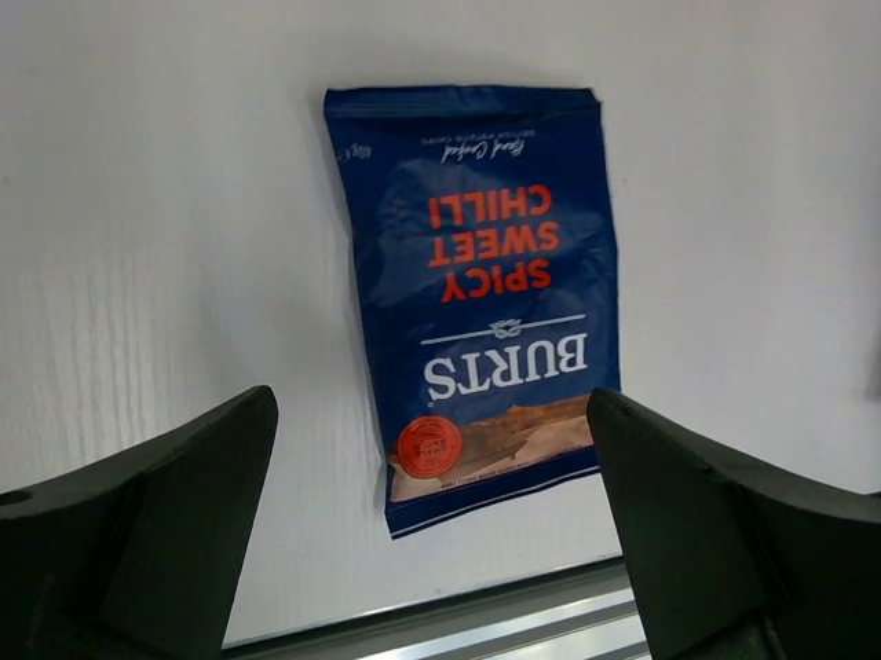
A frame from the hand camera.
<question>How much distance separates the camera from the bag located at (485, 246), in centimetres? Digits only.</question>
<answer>24.0</answer>
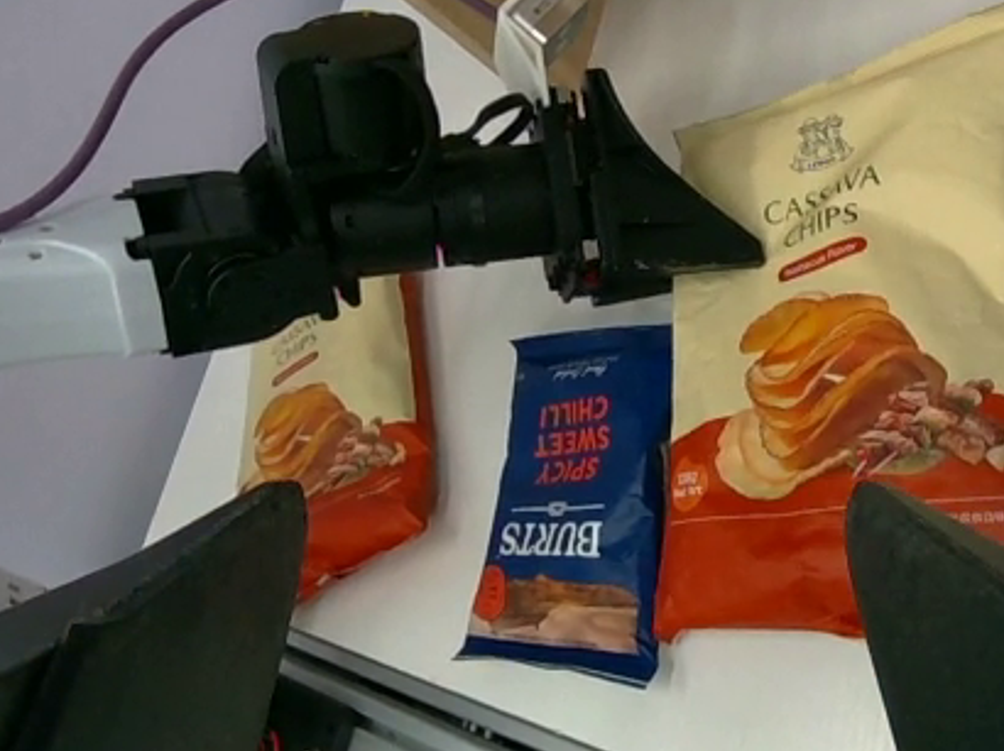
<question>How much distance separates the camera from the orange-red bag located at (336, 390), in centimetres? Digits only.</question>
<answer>65.9</answer>
